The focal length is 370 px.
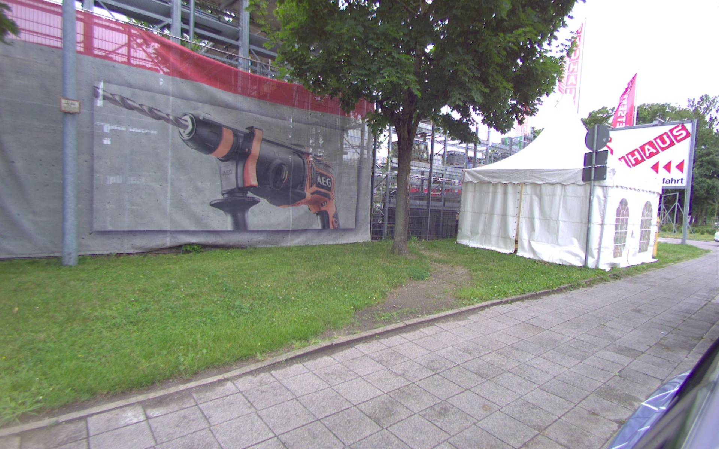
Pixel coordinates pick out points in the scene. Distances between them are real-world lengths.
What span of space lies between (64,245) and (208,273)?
8.42 feet

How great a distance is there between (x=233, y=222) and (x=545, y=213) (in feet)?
25.6

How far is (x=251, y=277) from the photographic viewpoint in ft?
18.5

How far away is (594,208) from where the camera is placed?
8679mm

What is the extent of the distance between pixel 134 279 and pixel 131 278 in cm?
5

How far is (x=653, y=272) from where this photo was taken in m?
8.92

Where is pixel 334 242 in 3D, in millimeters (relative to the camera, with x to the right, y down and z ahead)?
(-525, 561, 9897)

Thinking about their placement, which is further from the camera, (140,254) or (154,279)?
(140,254)

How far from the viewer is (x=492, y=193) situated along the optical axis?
1095 cm

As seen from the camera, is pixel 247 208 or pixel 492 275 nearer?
pixel 492 275

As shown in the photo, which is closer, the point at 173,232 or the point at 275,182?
the point at 173,232

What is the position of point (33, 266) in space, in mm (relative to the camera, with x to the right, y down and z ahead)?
(-4775, 670, 5536)

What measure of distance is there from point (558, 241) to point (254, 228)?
748 centimetres

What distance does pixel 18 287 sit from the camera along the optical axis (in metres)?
4.47

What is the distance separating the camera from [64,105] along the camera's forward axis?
565 cm

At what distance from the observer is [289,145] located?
8891mm

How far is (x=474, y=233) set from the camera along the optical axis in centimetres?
1141

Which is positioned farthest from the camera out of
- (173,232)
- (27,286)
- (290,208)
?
(290,208)

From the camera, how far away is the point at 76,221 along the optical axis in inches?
233

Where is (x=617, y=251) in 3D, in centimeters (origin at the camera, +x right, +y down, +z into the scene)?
(763, 88, 1081)

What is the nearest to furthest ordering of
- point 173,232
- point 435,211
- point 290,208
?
point 173,232
point 290,208
point 435,211

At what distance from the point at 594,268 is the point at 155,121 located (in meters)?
9.80

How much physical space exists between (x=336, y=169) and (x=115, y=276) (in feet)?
18.8
